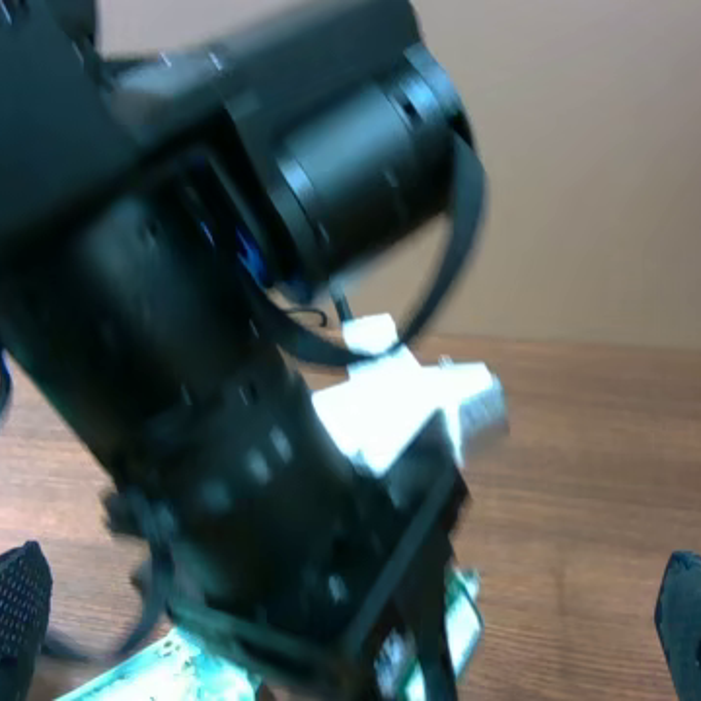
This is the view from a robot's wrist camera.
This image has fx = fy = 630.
State the lateral offset of the packet at (x=176, y=670) with respect to the gripper tips. Use cm. Maybe 7.5 cm to the left.
Measure how far the packet at (x=176, y=670) sits above or below the gripper's centerline in the wrist view. Use cm. Looks like 16.0 cm down.
How far forward of the tool tip is the packet at (x=176, y=670), along the tool axis, in cm? It's 11.0 cm.
